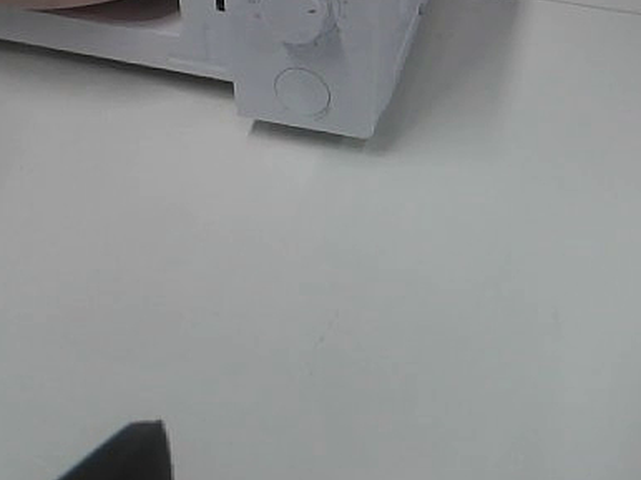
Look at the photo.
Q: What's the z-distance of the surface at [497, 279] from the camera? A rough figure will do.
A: 0.47 m
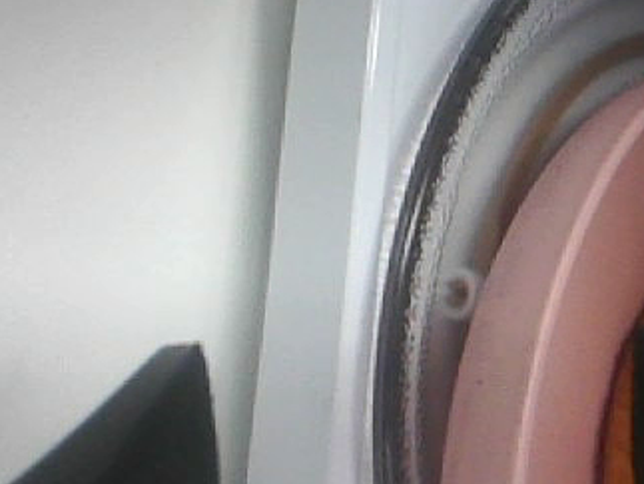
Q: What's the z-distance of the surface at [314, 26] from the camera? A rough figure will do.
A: 0.22 m
